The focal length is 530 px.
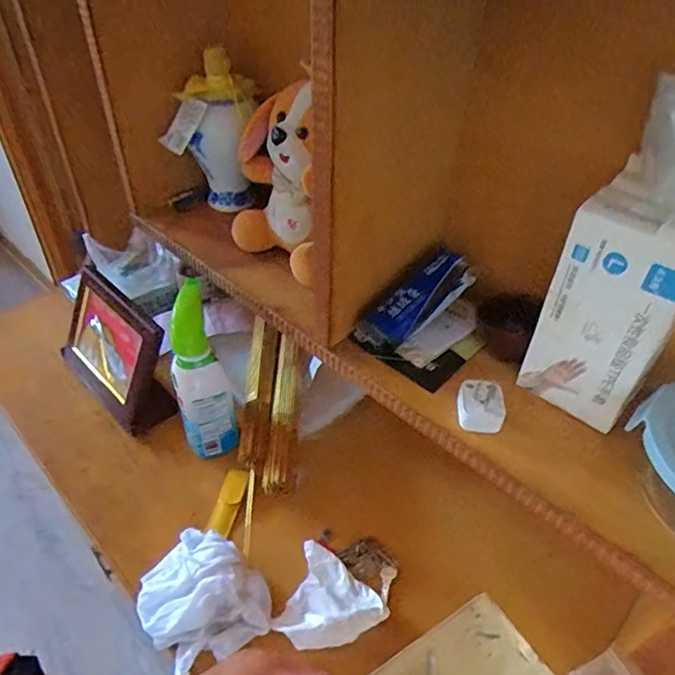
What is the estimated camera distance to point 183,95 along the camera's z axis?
645mm

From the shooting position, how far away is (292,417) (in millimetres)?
659

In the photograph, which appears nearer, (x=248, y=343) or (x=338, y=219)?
(x=338, y=219)

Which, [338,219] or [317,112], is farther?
[338,219]

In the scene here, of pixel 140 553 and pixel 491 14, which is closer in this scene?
pixel 491 14

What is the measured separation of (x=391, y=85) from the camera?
0.44m

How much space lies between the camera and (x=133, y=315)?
710 millimetres

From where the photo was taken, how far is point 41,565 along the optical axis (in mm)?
1374

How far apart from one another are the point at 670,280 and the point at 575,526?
7.87 inches

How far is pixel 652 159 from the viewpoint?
1.238 feet

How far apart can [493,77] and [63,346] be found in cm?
71.3

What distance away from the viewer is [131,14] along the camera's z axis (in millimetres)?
500

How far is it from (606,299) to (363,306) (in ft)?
0.76

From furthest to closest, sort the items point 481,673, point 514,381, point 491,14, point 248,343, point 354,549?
point 248,343 → point 354,549 → point 514,381 → point 491,14 → point 481,673

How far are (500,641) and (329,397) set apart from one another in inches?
14.27

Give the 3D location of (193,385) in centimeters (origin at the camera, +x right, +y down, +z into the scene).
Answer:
(-16.9, 5.6, 62.4)

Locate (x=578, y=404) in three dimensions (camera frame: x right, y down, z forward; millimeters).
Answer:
(214, 60, 470)

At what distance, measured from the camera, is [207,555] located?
547mm

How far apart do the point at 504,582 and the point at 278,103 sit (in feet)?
1.96

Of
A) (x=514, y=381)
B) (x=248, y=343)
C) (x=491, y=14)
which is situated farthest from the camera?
(x=248, y=343)

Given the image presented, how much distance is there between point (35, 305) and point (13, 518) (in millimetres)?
855

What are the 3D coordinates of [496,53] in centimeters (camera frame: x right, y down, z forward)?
(14.5, -25.9, 48.5)

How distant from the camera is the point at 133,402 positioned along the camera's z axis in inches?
28.59
